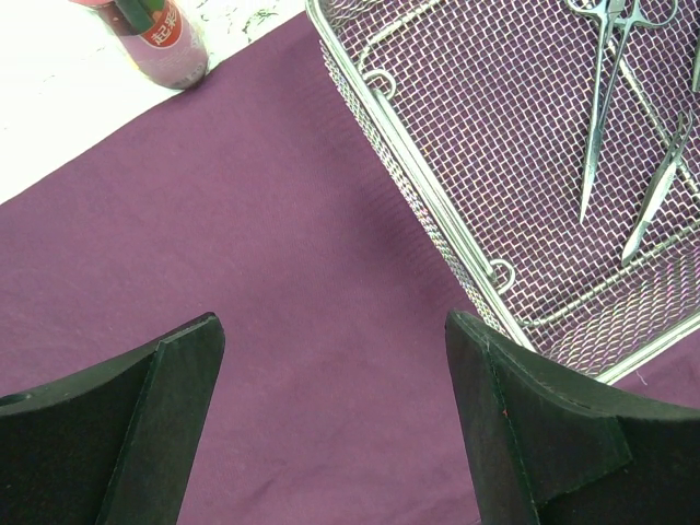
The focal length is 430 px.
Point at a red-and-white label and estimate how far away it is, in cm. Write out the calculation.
Position in the image: (166, 32)
Opposite edges: (156, 21), (180, 34)
Size in pixels = √((180 − 156)² + (34 − 21)²) = 27 px
Physical size ≈ 1.4 cm
Depth = focal length × physical size / size in pixels = 430 × 1.4 / 27 = 22.3 cm
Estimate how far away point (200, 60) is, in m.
0.24
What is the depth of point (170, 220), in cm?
26.3
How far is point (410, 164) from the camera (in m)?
0.20
